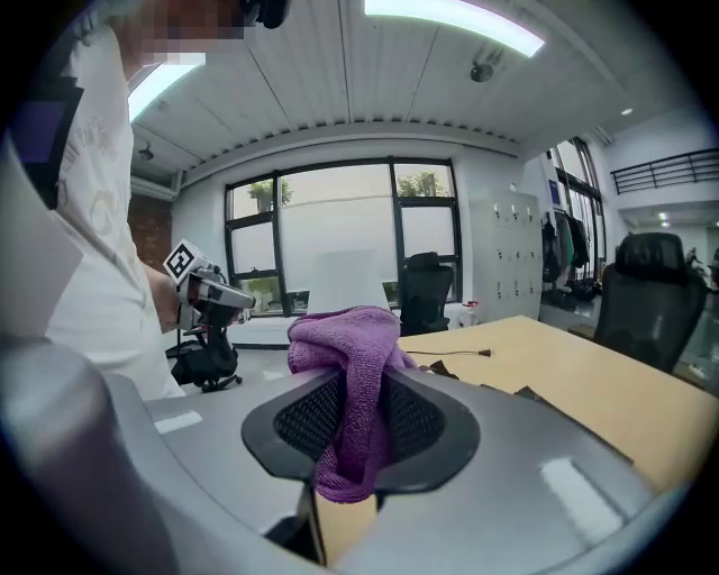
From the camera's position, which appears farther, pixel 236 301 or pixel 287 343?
pixel 287 343

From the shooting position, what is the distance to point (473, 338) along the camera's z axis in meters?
0.616

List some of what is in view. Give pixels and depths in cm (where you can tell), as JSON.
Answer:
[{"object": "cloth", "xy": [348, 361]}, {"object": "lamp shade", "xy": [348, 281], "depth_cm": 36.2}]

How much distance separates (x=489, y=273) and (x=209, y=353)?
277.3cm

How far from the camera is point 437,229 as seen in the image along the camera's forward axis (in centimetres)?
227.9

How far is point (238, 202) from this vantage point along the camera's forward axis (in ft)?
7.316

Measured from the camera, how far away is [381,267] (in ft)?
7.797

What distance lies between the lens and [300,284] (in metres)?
2.383

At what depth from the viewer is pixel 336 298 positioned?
0.348m

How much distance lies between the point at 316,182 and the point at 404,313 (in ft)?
7.064

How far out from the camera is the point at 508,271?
1.602m

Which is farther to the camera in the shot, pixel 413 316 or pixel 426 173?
pixel 426 173

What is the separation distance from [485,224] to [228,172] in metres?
3.557

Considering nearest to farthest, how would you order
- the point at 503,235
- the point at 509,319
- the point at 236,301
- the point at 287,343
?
1. the point at 236,301
2. the point at 509,319
3. the point at 503,235
4. the point at 287,343

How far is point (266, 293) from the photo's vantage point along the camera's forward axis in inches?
95.35

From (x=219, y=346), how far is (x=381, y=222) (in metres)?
2.276

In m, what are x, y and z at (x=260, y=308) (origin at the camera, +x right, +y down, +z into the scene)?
(-1.630, 0.415, 2.462)

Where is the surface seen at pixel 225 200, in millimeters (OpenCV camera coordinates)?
(-2195, -1317, 2132)
